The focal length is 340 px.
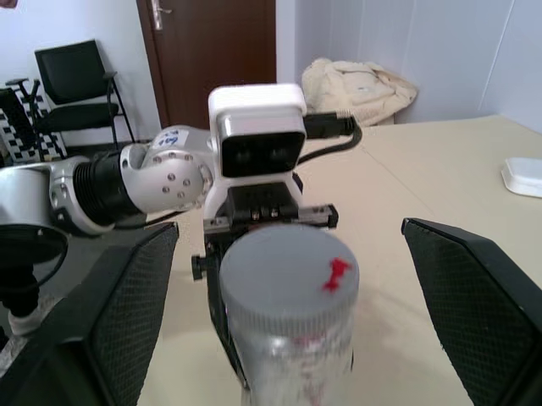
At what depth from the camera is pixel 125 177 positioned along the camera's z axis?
25.3 centimetres

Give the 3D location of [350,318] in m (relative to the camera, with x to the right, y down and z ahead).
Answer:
(0.024, 0.034, 0.095)

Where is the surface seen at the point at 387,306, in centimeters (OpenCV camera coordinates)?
(11.6, 10.2, 31.7)

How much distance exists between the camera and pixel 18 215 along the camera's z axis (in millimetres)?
243

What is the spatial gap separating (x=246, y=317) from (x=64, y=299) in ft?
0.145

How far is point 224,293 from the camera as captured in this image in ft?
0.316

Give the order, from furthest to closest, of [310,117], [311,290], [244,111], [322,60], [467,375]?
[322,60]
[310,117]
[244,111]
[311,290]
[467,375]

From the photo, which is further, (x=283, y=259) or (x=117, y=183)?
(x=117, y=183)

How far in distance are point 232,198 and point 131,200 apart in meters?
0.120

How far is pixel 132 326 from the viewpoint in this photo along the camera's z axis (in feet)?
0.230

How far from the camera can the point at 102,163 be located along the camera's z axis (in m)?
0.264

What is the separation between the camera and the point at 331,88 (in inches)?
45.21

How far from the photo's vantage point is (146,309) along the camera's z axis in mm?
78

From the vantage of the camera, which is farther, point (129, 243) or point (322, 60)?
point (322, 60)

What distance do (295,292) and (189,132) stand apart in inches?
7.95

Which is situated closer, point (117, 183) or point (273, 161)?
point (273, 161)

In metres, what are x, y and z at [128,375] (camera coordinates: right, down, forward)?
(-0.028, 0.036, 0.068)

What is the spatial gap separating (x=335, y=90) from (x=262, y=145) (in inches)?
42.28

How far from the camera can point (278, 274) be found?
0.326 feet

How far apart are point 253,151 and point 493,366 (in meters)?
0.120

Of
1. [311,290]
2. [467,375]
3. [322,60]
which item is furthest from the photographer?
[322,60]

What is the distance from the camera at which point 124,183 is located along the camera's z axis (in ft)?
0.834
